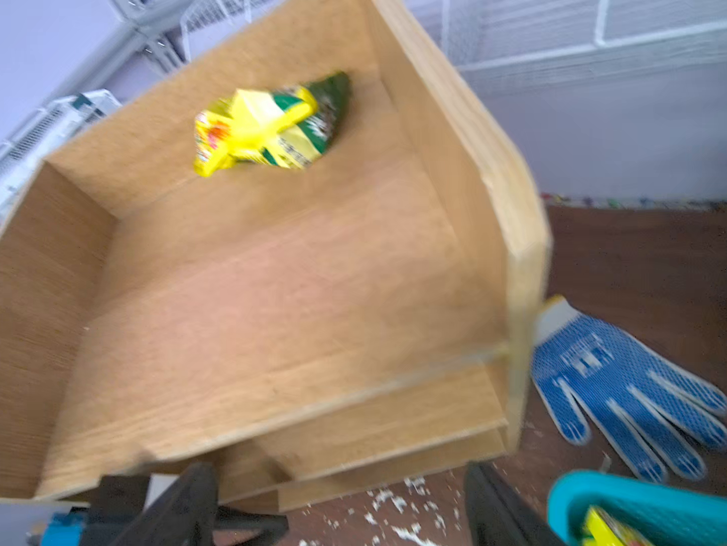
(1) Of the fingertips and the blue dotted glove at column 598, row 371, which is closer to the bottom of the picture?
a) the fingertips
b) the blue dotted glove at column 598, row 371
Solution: a) the fingertips
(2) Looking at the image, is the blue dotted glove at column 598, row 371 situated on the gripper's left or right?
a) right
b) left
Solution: a) right
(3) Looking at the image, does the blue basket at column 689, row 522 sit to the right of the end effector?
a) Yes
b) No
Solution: a) Yes
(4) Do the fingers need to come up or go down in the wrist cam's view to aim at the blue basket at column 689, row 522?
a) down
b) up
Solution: a) down
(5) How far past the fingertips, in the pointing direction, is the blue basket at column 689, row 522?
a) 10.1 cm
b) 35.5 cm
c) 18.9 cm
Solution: a) 10.1 cm
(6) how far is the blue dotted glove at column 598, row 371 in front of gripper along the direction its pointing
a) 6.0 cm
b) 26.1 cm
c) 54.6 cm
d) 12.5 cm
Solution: b) 26.1 cm
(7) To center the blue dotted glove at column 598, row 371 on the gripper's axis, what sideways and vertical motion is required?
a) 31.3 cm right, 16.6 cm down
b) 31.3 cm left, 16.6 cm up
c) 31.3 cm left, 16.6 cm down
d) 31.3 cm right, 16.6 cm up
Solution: a) 31.3 cm right, 16.6 cm down
